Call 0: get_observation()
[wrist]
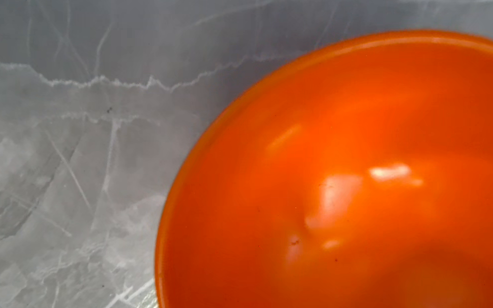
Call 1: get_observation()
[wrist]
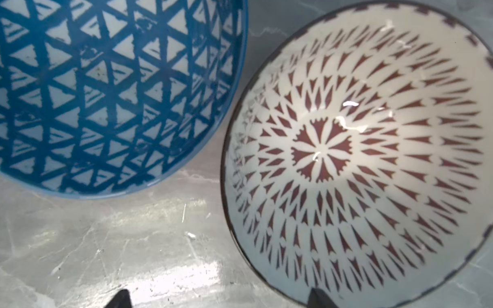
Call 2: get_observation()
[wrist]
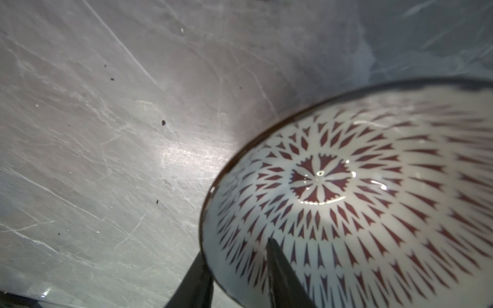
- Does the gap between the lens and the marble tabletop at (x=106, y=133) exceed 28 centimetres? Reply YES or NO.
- NO
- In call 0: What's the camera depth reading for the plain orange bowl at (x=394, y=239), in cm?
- I'd estimate 11.9 centimetres.
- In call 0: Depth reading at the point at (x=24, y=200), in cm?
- Estimated at 14.4 centimetres.
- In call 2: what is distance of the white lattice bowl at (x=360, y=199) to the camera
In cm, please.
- About 10.0 centimetres.
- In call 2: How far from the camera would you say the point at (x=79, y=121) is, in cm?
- Around 11.8 centimetres.
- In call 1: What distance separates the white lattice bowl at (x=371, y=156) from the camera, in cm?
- That's 15.5 centimetres.
